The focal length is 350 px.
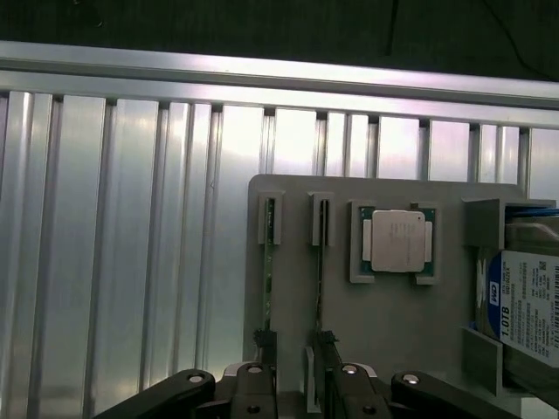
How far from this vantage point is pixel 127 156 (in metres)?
0.258

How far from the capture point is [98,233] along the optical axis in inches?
10.05

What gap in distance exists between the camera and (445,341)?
0.251 m

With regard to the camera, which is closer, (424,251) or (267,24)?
(424,251)

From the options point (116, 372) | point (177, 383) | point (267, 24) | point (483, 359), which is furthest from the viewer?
point (267, 24)

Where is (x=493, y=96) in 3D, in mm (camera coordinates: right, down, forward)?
(169, -92, 268)

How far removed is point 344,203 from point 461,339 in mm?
132

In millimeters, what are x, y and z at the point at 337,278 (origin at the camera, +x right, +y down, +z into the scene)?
(42, 47, 248)

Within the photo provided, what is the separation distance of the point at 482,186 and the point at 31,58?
0.353 metres

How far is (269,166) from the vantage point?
261 mm

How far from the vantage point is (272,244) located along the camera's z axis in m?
0.246

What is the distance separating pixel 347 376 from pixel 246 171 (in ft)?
0.595

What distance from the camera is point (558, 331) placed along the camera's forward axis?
6.99 inches

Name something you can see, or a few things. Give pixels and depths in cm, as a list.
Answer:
- hard drive (524, 305): 20.0 cm
- grey fixture tray (393, 332): 24.9 cm
- square silver processor (397, 240): 23.8 cm

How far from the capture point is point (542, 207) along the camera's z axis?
0.214 meters

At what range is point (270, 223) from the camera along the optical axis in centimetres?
23.1

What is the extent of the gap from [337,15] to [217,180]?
1125mm

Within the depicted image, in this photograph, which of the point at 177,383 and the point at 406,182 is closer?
the point at 177,383
